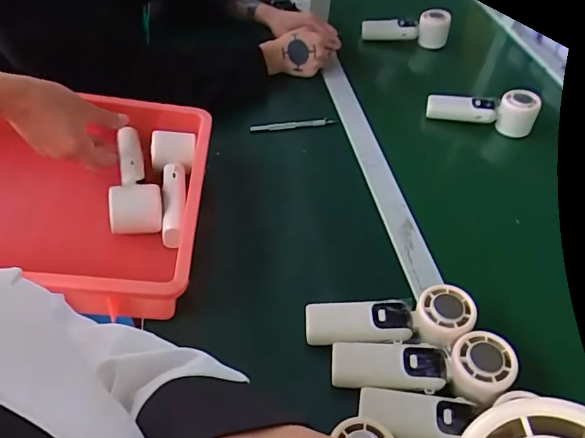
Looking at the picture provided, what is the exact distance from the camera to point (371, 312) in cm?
49.0

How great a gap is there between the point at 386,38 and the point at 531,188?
401 millimetres

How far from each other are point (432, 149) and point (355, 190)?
21.5 cm

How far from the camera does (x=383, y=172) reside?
26.24 inches

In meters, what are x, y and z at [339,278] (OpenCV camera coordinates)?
(0.064, 0.082, 0.657)

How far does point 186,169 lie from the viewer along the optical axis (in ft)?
1.993

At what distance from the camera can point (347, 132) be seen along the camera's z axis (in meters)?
0.719

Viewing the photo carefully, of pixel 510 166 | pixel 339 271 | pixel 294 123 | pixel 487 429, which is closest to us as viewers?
pixel 487 429

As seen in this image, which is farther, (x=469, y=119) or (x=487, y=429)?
(x=469, y=119)

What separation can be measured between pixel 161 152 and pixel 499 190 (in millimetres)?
581

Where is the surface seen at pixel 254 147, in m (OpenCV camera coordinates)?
(-0.057, -0.107, 0.722)

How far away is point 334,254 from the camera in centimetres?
67.3

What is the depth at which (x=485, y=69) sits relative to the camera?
3.567ft

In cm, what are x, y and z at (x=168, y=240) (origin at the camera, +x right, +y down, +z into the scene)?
(-14.0, 2.4, 54.0)

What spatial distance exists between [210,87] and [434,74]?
1.732 ft

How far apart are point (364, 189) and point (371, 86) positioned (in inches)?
16.45

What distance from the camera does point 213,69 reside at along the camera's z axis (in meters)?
0.757

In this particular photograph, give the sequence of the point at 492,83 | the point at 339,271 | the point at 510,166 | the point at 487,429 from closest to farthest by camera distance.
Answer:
the point at 487,429 < the point at 339,271 < the point at 510,166 < the point at 492,83

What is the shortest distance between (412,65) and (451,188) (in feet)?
0.980

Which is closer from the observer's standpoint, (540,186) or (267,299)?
(267,299)

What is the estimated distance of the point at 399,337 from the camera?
475 mm

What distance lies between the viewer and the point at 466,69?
107.9 cm

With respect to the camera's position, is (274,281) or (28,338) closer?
(28,338)
